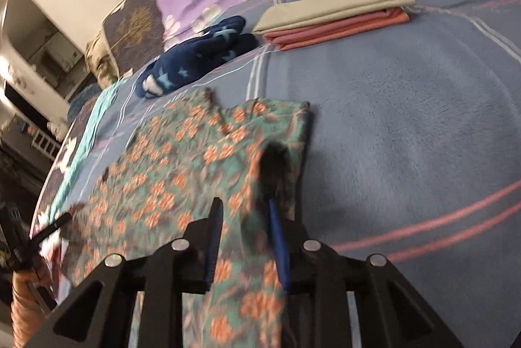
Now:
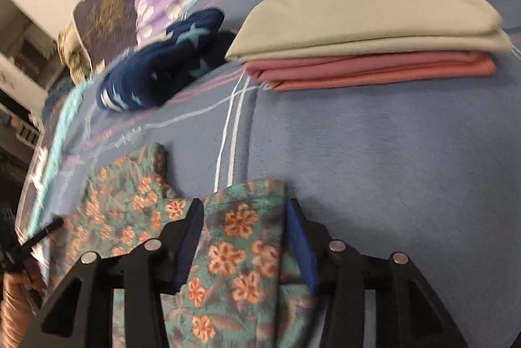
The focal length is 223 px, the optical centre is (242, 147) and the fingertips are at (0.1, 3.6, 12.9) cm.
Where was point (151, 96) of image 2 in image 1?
[197, 68]
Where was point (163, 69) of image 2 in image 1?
[205, 53]
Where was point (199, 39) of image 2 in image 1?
[229, 35]
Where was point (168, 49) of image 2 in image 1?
[207, 40]
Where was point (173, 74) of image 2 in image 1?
[211, 58]
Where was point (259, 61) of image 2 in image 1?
[272, 32]
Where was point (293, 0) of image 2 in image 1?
[291, 3]
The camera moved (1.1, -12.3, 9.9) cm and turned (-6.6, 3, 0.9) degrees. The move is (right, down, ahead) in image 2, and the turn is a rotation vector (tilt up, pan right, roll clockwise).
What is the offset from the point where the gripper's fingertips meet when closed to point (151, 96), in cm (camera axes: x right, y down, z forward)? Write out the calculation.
In image 1: (197, 68)
Lens distortion: small
With the camera's turn undone = (197, 68) rotated by (6.6, -3, -0.9) degrees = (181, 37)
Disparity in y = 37 - 96 = -59 px
Pixels from centre = 37 - 147 = -110 px
Depth = (focal length × move down - pixels from centre × move ahead) / disparity = (223 × (-12.3) - (-110) × 9.9) / (-59) = (-2742.9 - (-1089)) / (-59) = -1653.9 / (-59) = 28.0 cm
Right of the camera ≈ -12.4 cm
Down from the camera ≈ -6.9 cm
From the fingertips = (right, down, depth) - fingertips = (-12.4, -6.9, 28.0) - (0.1, 3.6, 12.9) = (-12.5, -10.5, 15.1) cm
Is that point where the fingertips would close? no
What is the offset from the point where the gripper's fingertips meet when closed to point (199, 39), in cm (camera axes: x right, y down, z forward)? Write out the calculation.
In image 1: (229, 35)
Lens distortion: too large to triangulate
Depth by eye ≈ 30.1 cm
Right of the camera ≈ -6.4 cm
Down from the camera ≈ -16.2 cm
From the fingertips = (right, down, depth) - fingertips = (-6.4, -16.2, 30.1) - (0.1, 3.6, 12.9) = (-6.5, -19.8, 17.2) cm
Is that point where the fingertips would close? no
